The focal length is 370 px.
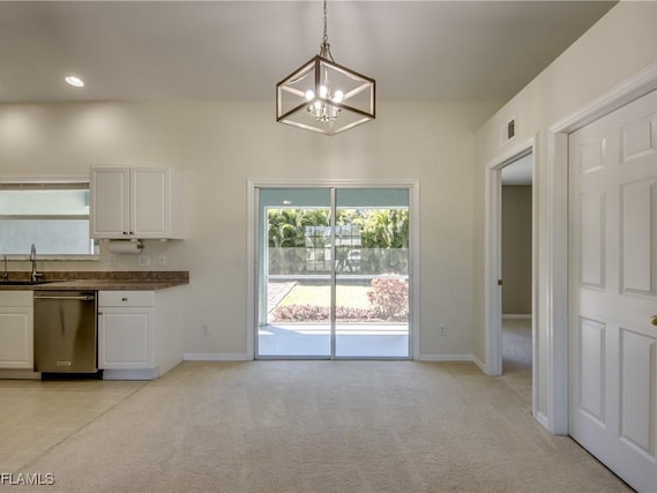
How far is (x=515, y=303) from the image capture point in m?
7.05

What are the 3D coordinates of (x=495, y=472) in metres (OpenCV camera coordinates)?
(0.96, 1.29, 2.04)

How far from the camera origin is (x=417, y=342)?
4.13 metres

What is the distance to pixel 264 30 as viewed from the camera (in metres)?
2.88

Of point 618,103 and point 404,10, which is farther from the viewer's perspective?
point 404,10

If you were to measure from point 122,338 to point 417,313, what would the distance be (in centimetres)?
304

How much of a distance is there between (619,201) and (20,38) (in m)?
4.51

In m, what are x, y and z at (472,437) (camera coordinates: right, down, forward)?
(0.98, 1.29, 2.42)

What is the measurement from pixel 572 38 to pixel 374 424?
3369mm

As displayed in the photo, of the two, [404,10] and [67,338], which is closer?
[404,10]

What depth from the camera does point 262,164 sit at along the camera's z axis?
4201 millimetres

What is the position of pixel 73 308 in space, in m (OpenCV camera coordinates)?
(-2.42, 0.59, 3.59)

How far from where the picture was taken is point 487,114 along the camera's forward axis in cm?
409

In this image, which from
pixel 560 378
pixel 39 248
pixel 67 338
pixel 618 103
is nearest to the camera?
pixel 618 103

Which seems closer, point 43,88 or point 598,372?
point 598,372

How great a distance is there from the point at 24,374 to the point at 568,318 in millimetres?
4836

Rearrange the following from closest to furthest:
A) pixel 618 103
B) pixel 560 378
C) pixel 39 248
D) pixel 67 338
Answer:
pixel 618 103
pixel 560 378
pixel 67 338
pixel 39 248

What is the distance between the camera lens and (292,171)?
4190 mm

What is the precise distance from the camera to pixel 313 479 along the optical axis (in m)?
2.02

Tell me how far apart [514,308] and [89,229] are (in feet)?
23.2

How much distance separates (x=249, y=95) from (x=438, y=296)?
3.07 meters

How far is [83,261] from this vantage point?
14.2 ft

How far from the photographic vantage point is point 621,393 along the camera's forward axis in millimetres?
1938
